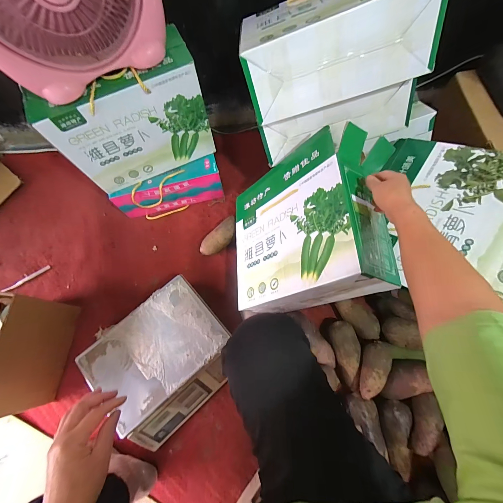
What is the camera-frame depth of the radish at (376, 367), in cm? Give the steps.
Opposite edges: (379, 341), (371, 399)
Actual size across the view ≈ 14.3 cm
Apparent size = √((379 − 371)² + (399 − 341)²) = 59 px
Focal length ≈ 250 px
Depth = focal length × actual size / apparent size = 250 × 14.3 / 59 = 60.6 cm
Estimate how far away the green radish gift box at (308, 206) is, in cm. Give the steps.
Opposite edges: (324, 127), (324, 304)
Actual size across the view ≈ 43.7 cm
Apparent size = 304 − 127 = 177 px
Depth = focal length × actual size / apparent size = 250 × 43.7 / 177 = 61.7 cm
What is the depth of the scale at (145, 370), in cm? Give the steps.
Opposite edges: (116, 429), (229, 337)
Actual size across the view ≈ 39.2 cm
Apparent size = √((229 − 116)² + (429 − 337)²) = 146 px
Depth = focal length × actual size / apparent size = 250 × 39.2 / 146 = 67.1 cm
